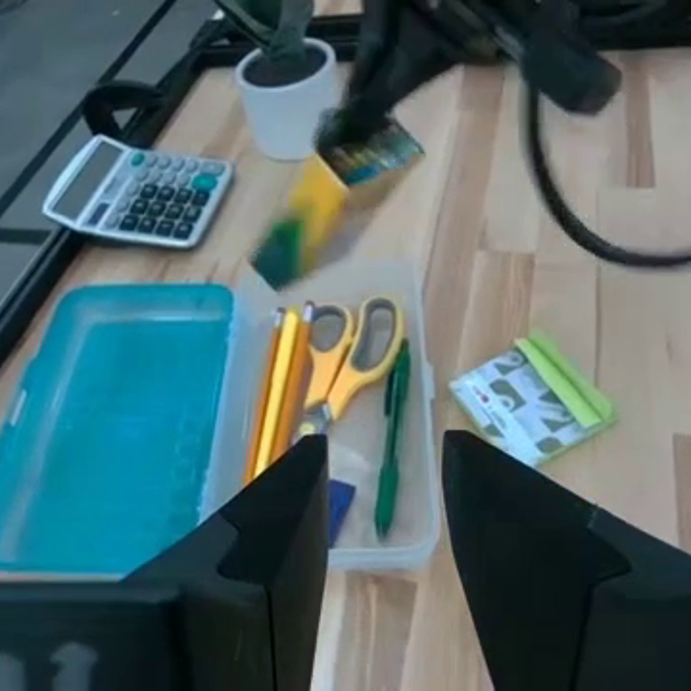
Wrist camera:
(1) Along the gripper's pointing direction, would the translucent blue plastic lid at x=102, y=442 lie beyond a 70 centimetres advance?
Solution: Nope.
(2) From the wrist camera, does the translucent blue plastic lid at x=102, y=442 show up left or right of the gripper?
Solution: My answer: left.
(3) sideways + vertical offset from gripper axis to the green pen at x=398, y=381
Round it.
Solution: The gripper should go 4 centimetres right and 10 centimetres down.
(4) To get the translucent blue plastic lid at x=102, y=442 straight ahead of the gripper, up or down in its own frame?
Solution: It's down.
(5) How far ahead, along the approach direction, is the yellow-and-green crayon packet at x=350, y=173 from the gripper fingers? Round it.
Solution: 23 centimetres from the fingertips.
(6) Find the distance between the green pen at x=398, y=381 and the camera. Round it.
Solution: Its depth is about 41 centimetres.
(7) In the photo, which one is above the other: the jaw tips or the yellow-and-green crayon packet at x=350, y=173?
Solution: In the photo, the yellow-and-green crayon packet at x=350, y=173 is above the jaw tips.
